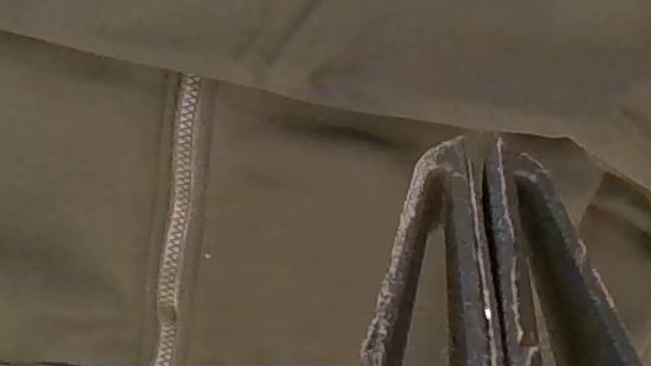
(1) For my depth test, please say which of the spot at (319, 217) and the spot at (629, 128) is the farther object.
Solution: The spot at (319, 217)
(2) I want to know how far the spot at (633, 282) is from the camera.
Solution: 0.308 m
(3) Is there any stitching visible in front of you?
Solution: Yes, a pale line of zigzag stitching runs down the left side of the view.
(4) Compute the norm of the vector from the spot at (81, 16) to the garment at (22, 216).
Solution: 0.094 m
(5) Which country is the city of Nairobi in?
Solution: Nairobi is in Kenya.
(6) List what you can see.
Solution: I can see brownish fabric with a stitched seam and the dark, worn fingers of my gripper.
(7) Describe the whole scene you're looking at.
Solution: Brownish fabric fills most of the view, with one layer hanging across the top and more of it behind. A pale stitched seam runs down the left side. My dark gripper fingers, with worn, pale edges, reach up to the fabric's edge on the right.
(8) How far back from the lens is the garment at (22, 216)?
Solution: 0.354 m
